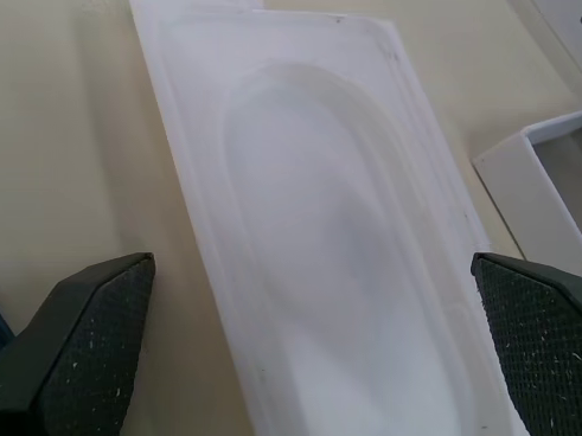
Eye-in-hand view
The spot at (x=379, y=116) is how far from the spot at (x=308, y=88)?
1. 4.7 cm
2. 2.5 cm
2
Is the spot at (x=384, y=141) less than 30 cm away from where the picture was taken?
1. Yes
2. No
1
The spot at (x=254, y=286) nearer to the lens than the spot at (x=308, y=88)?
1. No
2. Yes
2
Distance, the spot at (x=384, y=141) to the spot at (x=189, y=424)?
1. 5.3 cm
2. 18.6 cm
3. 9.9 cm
3
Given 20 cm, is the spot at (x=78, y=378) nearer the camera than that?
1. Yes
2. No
1
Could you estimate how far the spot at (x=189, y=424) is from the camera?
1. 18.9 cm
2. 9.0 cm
2
